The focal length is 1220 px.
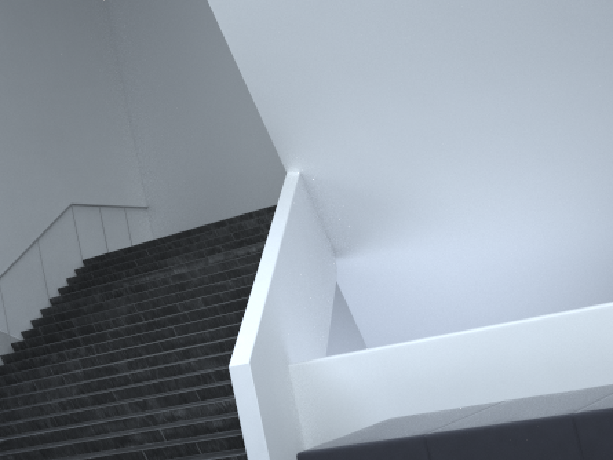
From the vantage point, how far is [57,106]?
2384 cm

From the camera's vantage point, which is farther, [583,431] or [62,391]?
[62,391]

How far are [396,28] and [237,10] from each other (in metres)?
2.13

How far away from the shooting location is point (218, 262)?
1982cm

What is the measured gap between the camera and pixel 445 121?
51.9ft

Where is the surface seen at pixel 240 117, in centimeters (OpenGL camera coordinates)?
(-137, 232, -2515)

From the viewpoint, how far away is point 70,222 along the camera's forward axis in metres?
23.3

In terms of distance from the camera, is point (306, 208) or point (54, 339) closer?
point (306, 208)

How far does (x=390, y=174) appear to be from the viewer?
17.3 meters

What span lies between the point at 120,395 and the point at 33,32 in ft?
32.6

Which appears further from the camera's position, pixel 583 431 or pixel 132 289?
pixel 132 289

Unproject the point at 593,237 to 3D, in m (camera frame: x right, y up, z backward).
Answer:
(3.94, -0.10, -16.86)

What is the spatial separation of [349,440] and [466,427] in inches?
47.3

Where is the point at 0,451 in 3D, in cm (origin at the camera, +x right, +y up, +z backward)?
(-414, -299, -1661)

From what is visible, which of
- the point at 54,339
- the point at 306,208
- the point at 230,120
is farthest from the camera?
the point at 230,120

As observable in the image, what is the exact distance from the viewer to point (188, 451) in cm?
1377

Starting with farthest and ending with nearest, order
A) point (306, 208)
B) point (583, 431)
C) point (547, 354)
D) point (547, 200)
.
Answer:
point (306, 208), point (547, 200), point (547, 354), point (583, 431)

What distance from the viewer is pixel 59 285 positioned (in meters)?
22.4

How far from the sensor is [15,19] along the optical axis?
23.0 metres

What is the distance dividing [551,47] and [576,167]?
2.26 m

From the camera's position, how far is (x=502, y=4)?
44.6ft

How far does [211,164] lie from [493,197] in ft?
32.6

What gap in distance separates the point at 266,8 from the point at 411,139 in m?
2.77
